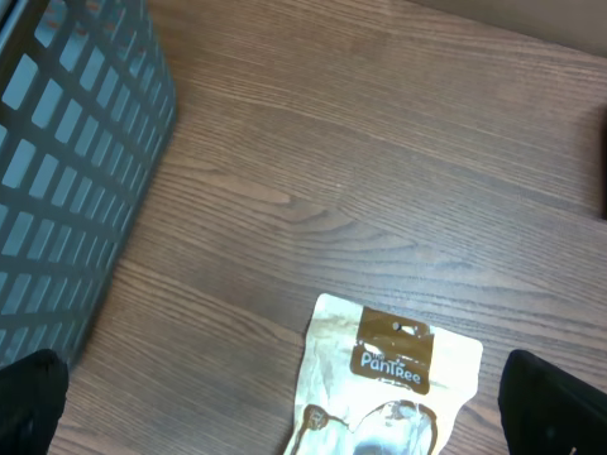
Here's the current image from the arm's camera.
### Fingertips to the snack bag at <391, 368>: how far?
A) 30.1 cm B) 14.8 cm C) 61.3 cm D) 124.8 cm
A) 30.1 cm

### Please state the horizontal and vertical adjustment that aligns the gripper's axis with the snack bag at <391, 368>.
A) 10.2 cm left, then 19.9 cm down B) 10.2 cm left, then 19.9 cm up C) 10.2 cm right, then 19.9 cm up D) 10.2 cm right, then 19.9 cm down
D) 10.2 cm right, then 19.9 cm down

